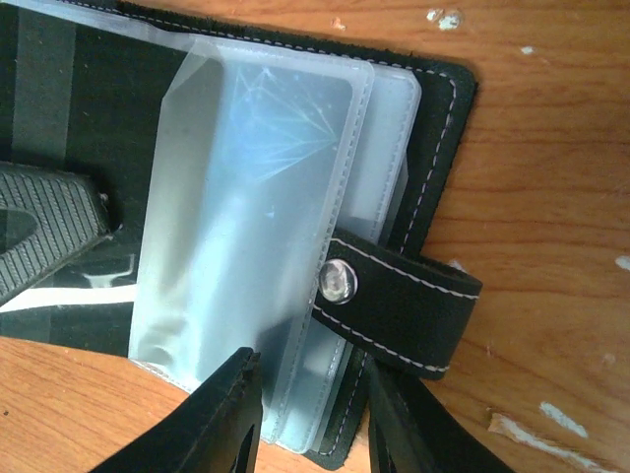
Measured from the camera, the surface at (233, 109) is 9 centimeters away.
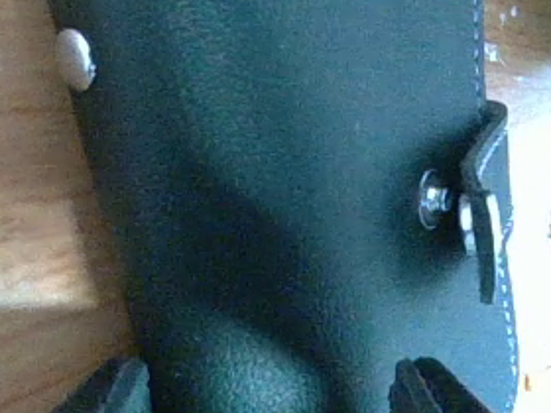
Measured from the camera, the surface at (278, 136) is 9 centimeters away.
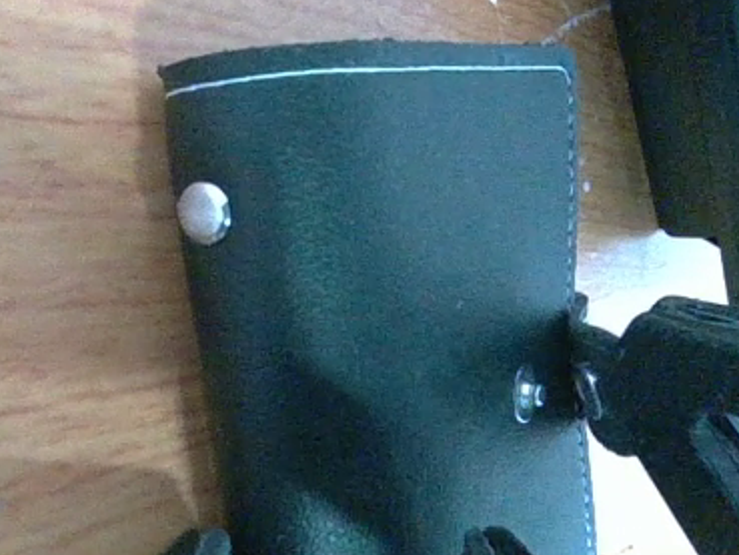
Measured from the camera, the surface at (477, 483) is 11 centimeters away.
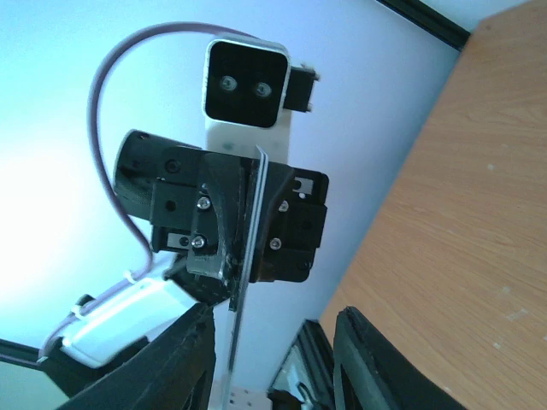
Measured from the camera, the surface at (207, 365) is 9 centimeters away.
